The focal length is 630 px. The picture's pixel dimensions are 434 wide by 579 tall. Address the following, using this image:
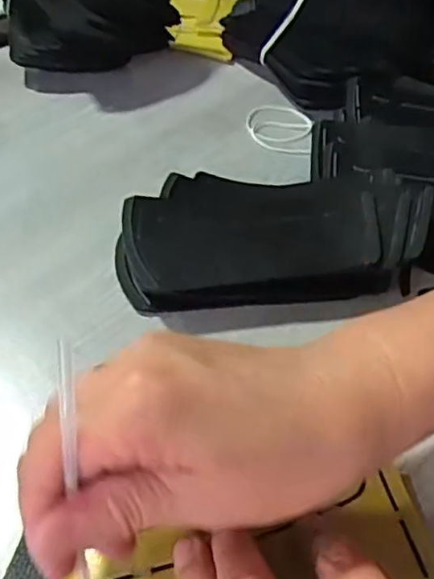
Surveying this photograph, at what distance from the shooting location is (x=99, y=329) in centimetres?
34.0

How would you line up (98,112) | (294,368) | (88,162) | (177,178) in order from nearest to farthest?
1. (294,368)
2. (177,178)
3. (88,162)
4. (98,112)

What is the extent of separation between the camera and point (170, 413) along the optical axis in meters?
0.19

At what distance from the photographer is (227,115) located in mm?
513

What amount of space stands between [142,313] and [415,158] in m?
0.20

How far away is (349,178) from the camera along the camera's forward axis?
399 millimetres

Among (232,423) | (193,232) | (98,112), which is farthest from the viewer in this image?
(98,112)

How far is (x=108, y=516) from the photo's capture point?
0.655 ft

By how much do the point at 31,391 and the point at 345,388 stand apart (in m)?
0.16

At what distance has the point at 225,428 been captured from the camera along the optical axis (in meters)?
0.19

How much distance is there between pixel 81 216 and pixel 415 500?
26.2 cm

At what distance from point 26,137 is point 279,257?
23.4 centimetres

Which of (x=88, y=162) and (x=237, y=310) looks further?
(x=88, y=162)

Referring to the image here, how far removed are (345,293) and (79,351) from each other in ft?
0.49

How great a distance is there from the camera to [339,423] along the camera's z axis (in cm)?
20.1

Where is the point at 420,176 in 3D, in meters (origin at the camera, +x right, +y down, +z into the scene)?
(0.127, -0.070, 0.399)

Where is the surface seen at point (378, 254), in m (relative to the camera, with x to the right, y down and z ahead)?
(0.088, -0.019, 0.342)

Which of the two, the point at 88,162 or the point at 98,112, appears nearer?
the point at 88,162

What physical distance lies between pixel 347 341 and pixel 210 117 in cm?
32.8

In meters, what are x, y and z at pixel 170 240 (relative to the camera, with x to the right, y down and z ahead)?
(-0.026, -0.027, 0.352)

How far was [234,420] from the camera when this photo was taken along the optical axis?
193 mm

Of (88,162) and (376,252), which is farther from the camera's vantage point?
(88,162)

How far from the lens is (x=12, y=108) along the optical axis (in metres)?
0.50
